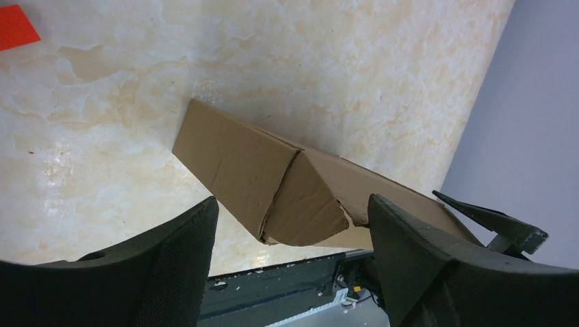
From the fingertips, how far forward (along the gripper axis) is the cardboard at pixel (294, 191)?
1.9 centimeters
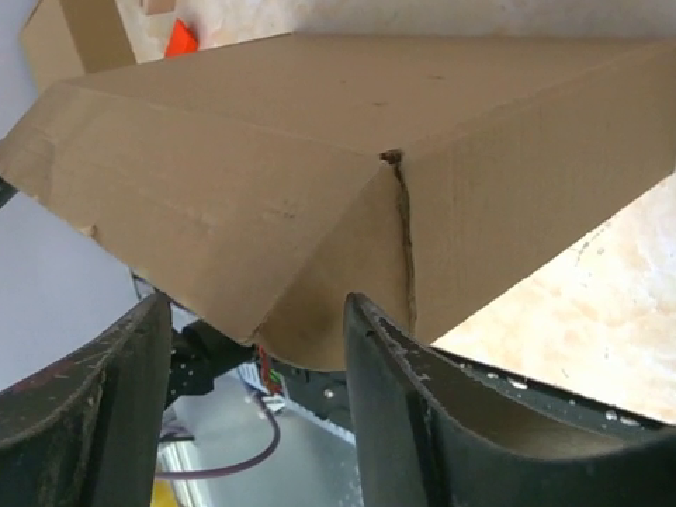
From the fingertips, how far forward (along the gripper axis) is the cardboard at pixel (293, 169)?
3.9 centimeters
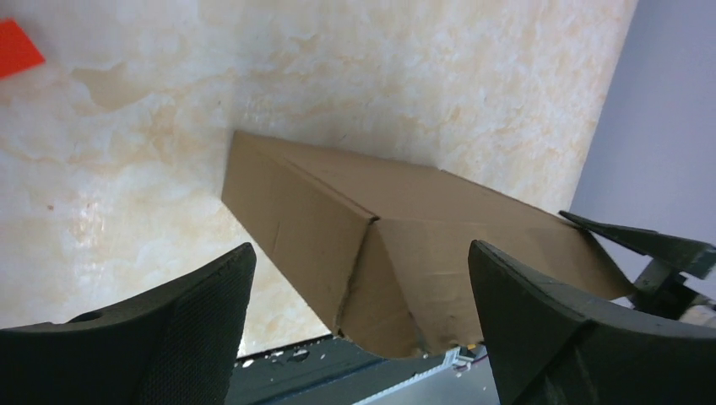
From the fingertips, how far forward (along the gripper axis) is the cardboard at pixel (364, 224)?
1.8 centimeters
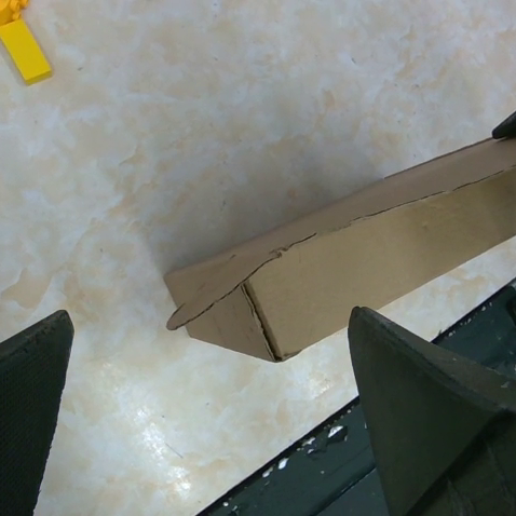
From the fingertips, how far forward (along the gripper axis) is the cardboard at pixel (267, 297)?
6.1 centimeters
